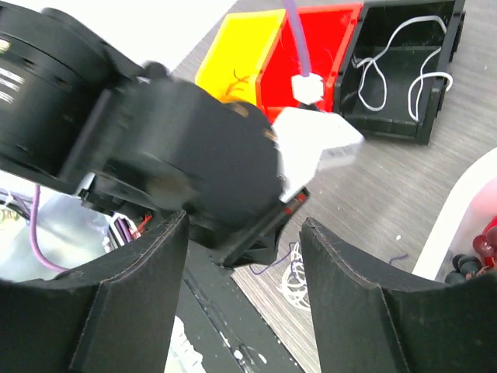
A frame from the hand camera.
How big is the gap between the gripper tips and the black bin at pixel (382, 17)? 16.1 inches.
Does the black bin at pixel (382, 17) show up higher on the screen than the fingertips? Yes.
